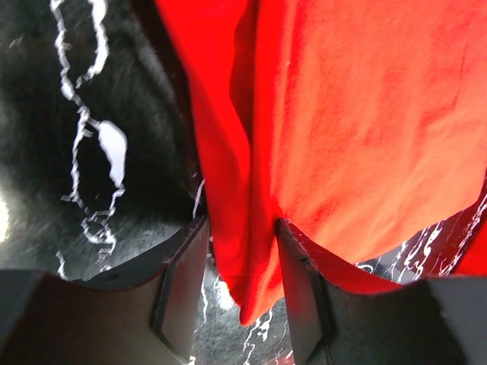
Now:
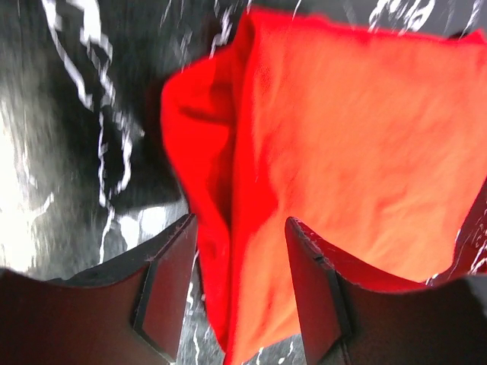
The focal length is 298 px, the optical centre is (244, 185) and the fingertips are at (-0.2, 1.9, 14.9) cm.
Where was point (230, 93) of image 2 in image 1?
out of view
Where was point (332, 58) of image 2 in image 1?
out of view
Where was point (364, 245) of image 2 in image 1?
[405, 169]
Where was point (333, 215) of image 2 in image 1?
[374, 129]
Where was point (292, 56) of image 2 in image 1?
out of view
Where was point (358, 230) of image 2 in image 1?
[399, 149]
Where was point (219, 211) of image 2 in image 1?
[241, 119]
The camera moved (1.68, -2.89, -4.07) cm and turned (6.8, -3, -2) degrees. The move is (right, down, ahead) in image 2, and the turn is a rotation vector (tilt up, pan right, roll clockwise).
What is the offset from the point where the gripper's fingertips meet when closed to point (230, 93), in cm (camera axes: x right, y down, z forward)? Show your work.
Match in image 1: out of view, so can't triangulate
Estimated depth: about 14.3 cm
Right of the camera = (x - centre x) * depth / focal length = (230 - 244) * 14.3 / 298 = -0.7 cm
Down from the camera = (y - centre y) * depth / focal length = (93 - 185) * 14.3 / 298 = -4.4 cm
From the fingertips = (right, down, depth) - fingertips = (-0.7, -4.4, 14.3) - (-0.2, 1.9, 14.9) = (-0.5, -6.3, -0.6) cm
Between the fingers? no
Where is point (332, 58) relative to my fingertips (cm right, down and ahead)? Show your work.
Match in image 1: out of view, so can't triangulate
Estimated depth: about 14.9 cm
Right of the camera = (x - centre x) * depth / focal length = (332 - 244) * 14.9 / 298 = 4.4 cm
Down from the camera = (y - centre y) * depth / focal length = (58 - 185) * 14.9 / 298 = -6.3 cm
From the fingertips = (right, down, depth) - fingertips = (4.4, -6.3, 14.9) - (-0.2, 1.9, 14.9) = (4.6, -8.2, 0.0) cm
Between the fingers? no
